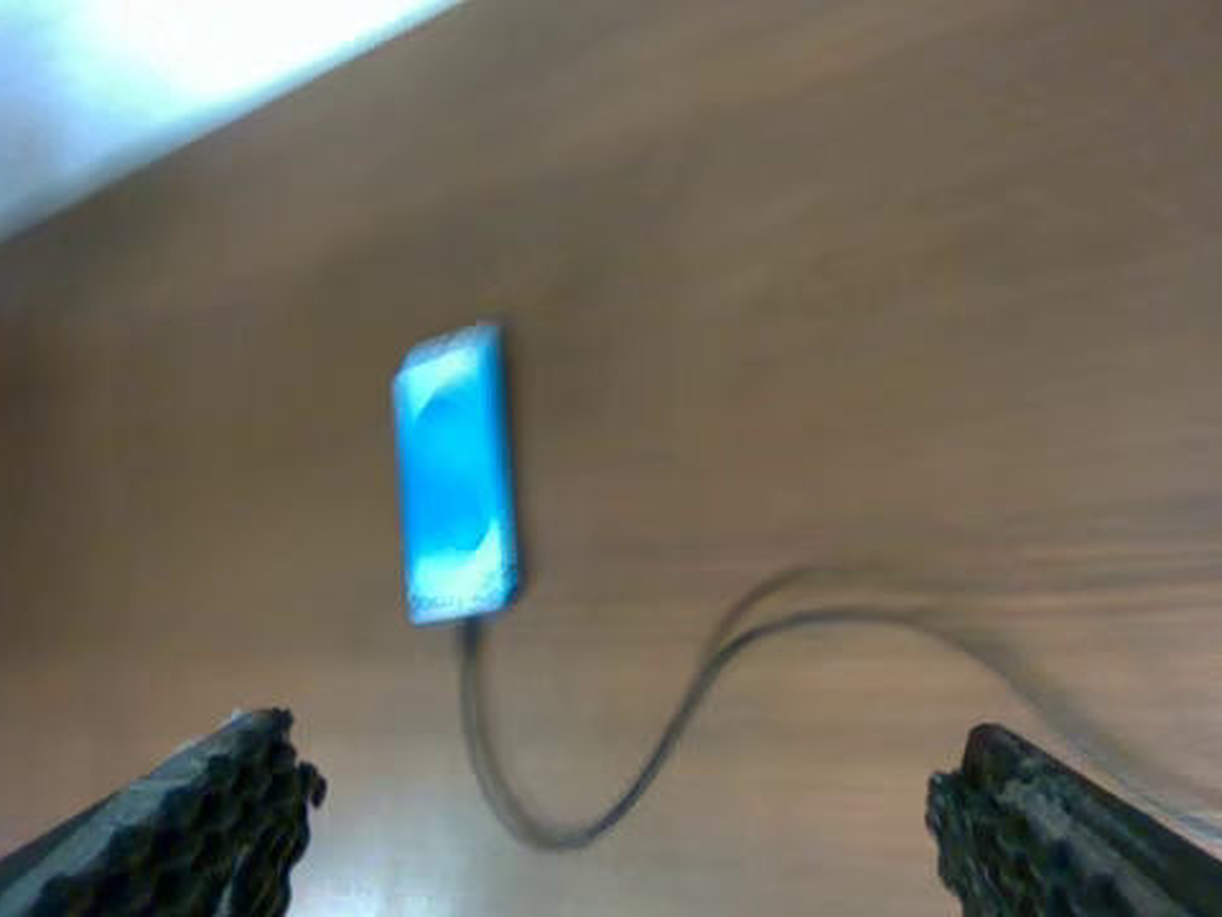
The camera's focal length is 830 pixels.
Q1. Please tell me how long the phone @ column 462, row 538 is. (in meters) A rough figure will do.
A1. 0.17 meters.

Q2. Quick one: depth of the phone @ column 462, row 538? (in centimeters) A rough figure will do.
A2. 47 centimeters.

